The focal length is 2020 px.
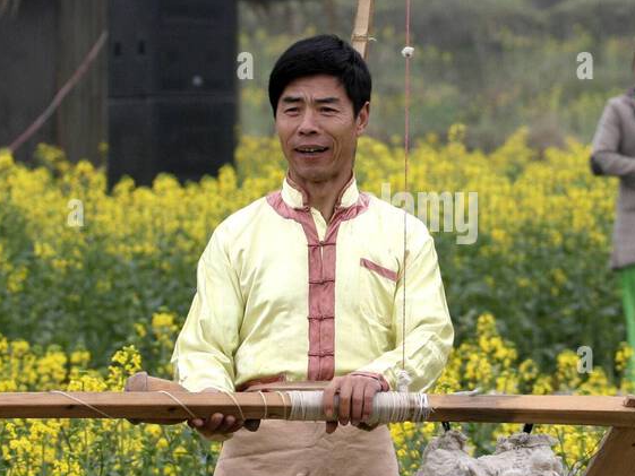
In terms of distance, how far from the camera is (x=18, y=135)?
1779cm

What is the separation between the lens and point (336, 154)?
13.4ft

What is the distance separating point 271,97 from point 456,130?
1036 cm

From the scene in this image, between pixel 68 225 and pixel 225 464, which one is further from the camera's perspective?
pixel 68 225

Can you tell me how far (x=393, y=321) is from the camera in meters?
4.12

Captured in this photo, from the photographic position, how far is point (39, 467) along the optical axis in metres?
5.87

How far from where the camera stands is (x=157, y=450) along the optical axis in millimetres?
6167

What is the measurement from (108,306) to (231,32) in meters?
5.16

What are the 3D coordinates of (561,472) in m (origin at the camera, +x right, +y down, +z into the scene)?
(0.50, 0.48, 4.14)

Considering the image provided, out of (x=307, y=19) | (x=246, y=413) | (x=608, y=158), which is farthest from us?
(x=307, y=19)

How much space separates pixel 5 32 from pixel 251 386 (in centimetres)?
1422

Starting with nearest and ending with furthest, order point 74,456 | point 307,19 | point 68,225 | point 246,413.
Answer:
point 246,413 → point 74,456 → point 68,225 → point 307,19

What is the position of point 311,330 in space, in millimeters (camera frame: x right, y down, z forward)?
(-11, 186, 4050)

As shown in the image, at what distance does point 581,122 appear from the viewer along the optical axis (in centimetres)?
2646

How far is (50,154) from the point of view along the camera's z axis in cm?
1640

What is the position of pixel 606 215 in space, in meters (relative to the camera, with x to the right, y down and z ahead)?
(1.78, -0.14, 12.38)

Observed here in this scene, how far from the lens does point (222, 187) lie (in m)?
13.3

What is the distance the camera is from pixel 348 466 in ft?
13.2

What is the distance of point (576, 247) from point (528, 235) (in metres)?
0.30

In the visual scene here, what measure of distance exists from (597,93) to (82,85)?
12.5 metres

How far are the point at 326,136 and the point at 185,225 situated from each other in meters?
7.49

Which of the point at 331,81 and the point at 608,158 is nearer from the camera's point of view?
the point at 331,81
